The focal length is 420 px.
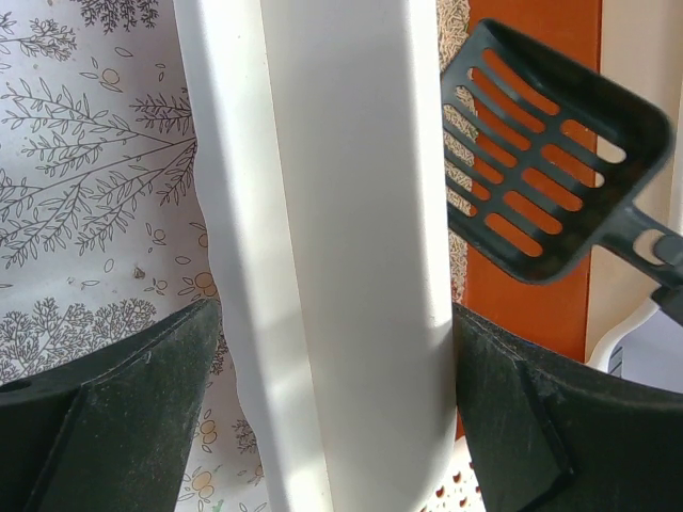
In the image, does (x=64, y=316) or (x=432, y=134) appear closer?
(x=432, y=134)

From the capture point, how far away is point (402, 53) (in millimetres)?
100

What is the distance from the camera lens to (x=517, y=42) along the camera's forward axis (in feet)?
0.686

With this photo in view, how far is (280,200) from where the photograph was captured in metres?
0.130

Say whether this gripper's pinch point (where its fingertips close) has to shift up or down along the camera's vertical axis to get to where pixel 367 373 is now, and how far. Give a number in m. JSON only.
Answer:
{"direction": "down", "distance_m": 0.018}

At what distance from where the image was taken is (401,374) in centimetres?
12.5

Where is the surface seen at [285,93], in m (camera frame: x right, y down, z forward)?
(-0.014, -0.048, 0.120)

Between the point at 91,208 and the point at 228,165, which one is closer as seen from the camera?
the point at 228,165

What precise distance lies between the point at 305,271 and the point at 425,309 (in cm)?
4.0

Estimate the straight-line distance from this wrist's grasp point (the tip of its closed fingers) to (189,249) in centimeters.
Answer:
12.7

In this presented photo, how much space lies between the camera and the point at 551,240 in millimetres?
211

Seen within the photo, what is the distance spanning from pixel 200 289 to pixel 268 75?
0.521ft

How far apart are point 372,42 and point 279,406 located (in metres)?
0.111

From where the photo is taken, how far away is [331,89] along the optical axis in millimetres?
113

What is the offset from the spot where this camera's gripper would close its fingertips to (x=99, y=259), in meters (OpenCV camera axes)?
(-0.120, -0.018, 0.066)

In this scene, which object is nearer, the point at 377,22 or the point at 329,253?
the point at 377,22

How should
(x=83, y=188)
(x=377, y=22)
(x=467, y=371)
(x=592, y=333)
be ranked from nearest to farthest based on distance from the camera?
(x=377, y=22)
(x=467, y=371)
(x=83, y=188)
(x=592, y=333)

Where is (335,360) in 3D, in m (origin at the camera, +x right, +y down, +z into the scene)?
(0.001, 0.033, 0.137)

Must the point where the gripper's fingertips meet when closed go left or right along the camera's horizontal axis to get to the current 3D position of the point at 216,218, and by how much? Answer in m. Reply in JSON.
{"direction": "left", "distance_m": 0.034}

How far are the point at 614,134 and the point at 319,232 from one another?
171mm

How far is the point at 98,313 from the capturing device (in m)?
0.219

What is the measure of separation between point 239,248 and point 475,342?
0.072 metres

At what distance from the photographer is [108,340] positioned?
22.4 cm

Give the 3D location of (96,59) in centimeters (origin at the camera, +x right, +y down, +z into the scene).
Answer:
(-11.6, -9.8, 20.2)

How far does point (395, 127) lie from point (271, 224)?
47 mm

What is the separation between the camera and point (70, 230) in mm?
206

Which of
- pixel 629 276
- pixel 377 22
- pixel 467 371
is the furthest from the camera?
pixel 629 276
